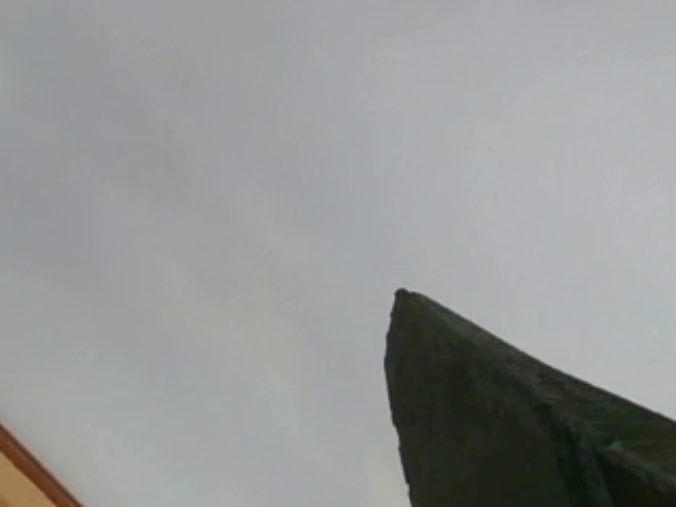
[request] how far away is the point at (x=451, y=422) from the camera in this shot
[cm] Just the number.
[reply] 12.7
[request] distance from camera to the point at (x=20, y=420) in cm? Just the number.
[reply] 35.7
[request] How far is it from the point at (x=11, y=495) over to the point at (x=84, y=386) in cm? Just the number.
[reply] 5.0
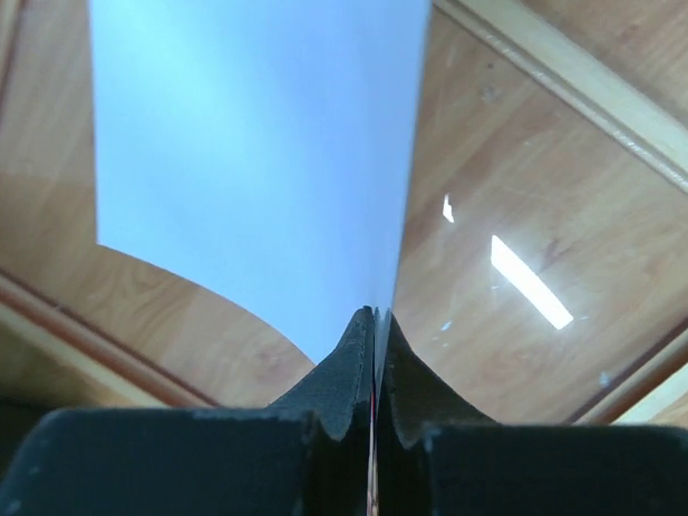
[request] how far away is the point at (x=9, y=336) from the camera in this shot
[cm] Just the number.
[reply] 37.8
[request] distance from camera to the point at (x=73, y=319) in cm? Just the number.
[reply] 35.3
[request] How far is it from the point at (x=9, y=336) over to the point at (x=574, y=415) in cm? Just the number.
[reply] 40.8
